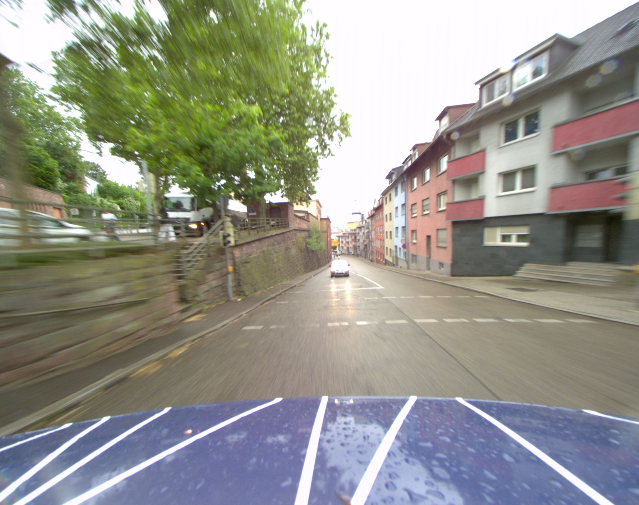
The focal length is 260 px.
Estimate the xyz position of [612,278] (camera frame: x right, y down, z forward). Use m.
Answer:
(11.70, 1.03, 10.14)

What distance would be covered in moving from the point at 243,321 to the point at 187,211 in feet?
41.5

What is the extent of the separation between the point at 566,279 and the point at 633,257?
2136 millimetres

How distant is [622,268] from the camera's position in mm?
9952

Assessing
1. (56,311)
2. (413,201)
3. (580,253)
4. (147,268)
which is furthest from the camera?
(413,201)

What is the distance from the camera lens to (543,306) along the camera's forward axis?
7.79 metres

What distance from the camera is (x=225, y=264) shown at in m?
10.6

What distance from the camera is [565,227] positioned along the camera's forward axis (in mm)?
11969

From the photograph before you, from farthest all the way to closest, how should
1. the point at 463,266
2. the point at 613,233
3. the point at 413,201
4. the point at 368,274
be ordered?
the point at 413,201 > the point at 368,274 > the point at 463,266 > the point at 613,233

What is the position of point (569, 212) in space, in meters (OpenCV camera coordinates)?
(11.06, -1.77, 11.44)

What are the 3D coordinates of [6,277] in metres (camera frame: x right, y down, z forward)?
(-4.07, 0.33, 3.49)

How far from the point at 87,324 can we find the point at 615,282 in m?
16.2

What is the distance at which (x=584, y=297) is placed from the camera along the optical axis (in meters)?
8.52

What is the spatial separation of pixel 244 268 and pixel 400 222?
2632 centimetres

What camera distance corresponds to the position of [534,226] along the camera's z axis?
1308cm

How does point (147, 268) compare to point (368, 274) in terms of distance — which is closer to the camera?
point (147, 268)

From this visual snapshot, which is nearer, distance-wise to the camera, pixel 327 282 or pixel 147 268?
pixel 147 268

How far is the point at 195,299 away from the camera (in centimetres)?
848

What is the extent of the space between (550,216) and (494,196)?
297 centimetres

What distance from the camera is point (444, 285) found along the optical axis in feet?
47.2

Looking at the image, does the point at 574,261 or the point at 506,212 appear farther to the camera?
the point at 506,212

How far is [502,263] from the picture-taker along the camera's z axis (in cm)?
1467

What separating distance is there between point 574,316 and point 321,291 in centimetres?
970
